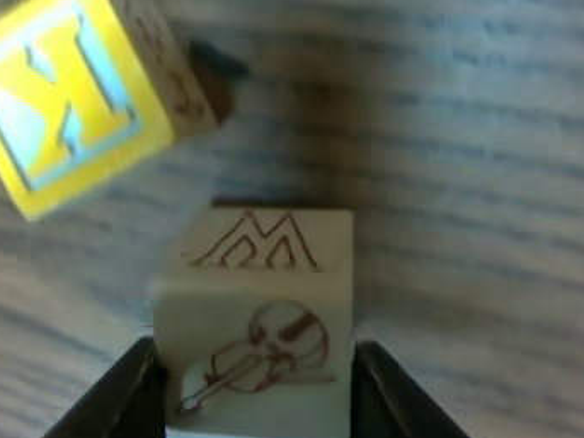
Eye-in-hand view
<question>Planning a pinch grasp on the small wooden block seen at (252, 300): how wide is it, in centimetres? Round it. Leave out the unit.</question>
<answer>3</answer>
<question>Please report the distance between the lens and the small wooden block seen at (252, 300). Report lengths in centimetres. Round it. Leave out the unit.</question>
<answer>8</answer>
